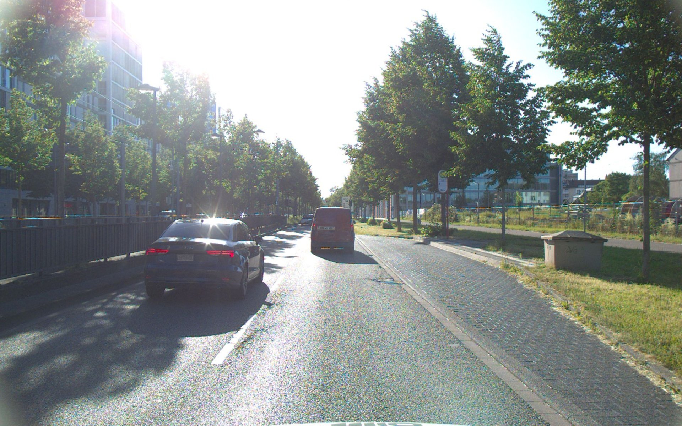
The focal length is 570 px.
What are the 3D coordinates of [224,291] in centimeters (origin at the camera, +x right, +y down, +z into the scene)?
(-192, 123, 905)

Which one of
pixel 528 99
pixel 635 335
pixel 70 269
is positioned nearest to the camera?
pixel 635 335

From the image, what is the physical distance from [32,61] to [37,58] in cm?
13

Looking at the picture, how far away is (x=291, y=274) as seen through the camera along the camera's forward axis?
576 inches

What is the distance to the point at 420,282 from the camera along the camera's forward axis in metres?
13.0

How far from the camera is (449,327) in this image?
7942 mm

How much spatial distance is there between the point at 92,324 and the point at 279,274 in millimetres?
6992

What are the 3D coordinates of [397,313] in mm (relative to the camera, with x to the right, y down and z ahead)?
(799, 1565, 9008)

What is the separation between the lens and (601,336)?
22.8ft

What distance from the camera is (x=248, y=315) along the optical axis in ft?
28.7

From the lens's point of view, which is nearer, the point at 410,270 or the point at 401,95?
the point at 410,270

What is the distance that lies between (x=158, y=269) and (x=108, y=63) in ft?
13.6

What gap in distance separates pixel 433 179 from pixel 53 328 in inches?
1112

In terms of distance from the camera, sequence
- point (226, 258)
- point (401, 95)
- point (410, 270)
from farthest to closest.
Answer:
point (401, 95)
point (410, 270)
point (226, 258)

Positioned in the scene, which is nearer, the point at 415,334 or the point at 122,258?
the point at 415,334

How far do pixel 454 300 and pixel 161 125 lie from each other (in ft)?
47.4

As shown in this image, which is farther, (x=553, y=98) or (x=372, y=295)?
(x=553, y=98)

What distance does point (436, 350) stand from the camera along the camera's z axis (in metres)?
6.70

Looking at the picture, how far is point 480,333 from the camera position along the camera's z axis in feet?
24.6

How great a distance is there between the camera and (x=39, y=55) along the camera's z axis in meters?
10.2

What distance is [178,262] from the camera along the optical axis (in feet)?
29.6

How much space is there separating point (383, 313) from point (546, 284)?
385 centimetres

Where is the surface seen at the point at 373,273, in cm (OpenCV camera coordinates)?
(73, 165, 1542)
